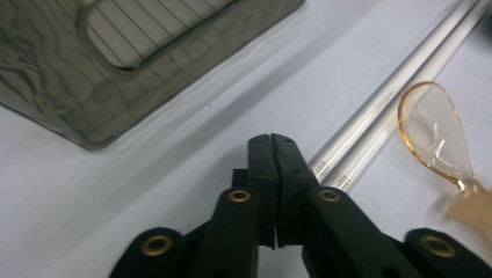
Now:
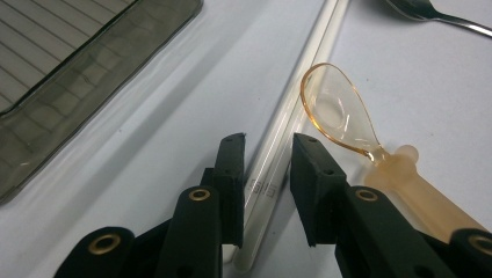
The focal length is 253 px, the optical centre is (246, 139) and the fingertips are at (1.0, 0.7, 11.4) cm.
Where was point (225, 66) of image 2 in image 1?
[318, 64]
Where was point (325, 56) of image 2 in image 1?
[432, 74]
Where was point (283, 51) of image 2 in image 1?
[381, 60]
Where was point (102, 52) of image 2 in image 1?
[207, 30]
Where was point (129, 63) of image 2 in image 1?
[228, 43]
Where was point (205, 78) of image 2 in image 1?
[298, 72]
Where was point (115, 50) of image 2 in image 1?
[219, 30]
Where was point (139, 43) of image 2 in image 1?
[243, 26]
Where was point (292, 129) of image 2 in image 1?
[377, 134]
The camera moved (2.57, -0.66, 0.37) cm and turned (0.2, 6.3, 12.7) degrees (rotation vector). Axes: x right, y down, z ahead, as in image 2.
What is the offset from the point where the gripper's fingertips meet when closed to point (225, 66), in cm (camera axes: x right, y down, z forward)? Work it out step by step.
Same point in image 1: (318, 64)
Lens distortion: small
With the camera's turn undone = (318, 64) rotated by (-0.2, -6.3, -12.7) degrees = (271, 56)
Disparity in x = 271 - 225 = 46 px
Pixels from centre = 271 - 246 = 25 px
Depth = (focal length * move right - pixels from centre * move ahead) / disparity = (253 * 2.57 - 25 * 0.37) / 46 = (650.21 - 9.25) / 46 = 640.96 / 46 = 13.9 cm
Right of the camera = (x - centre x) * depth / focal length = (225 - 246) * 13.9 / 253 = -1.2 cm
Down from the camera = (y - centre y) * depth / focal length = (66 - 139) * 13.9 / 253 = -4.0 cm
From the fingertips = (right, down, depth) - fingertips = (-1.2, -4.0, 13.9) - (1.0, 0.7, 11.4) = (-2.2, -4.7, 2.5) cm
Would the fingertips close on that exact spot? no
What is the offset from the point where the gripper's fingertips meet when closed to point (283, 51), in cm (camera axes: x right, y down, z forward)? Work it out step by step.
Same point in image 1: (381, 60)
Lens distortion: small
With the camera's turn undone = (381, 60) rotated by (-0.2, -6.3, -12.7) degrees = (328, 41)
Disparity in x = 328 - 283 = 45 px
Pixels from centre = 328 - 246 = 82 px
Depth = (focal length * move right - pixels from centre * move ahead) / disparity = (253 * 2.57 - 82 * 0.37) / 45 = (650.21 - 30.34) / 45 = 619.87 / 45 = 13.8 cm
Right of the camera = (x - centre x) * depth / focal length = (283 - 246) * 13.8 / 253 = 2.0 cm
Down from the camera = (y - centre y) * depth / focal length = (51 - 139) * 13.8 / 253 = -4.8 cm
From the fingertips = (right, down, depth) - fingertips = (2.0, -4.8, 13.8) - (1.0, 0.7, 11.4) = (1.0, -5.5, 2.4) cm
Would the fingertips close on that exact spot? no
